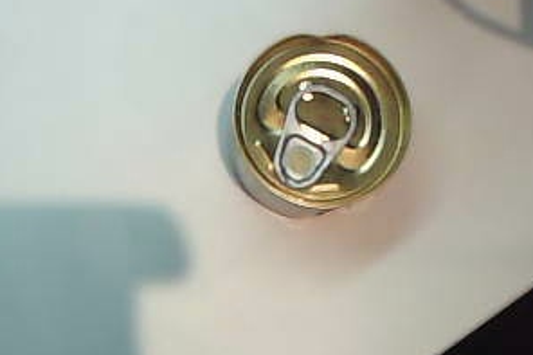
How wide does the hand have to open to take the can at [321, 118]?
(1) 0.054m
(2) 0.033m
(1)
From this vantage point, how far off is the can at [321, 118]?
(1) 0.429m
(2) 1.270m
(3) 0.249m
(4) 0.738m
(3)
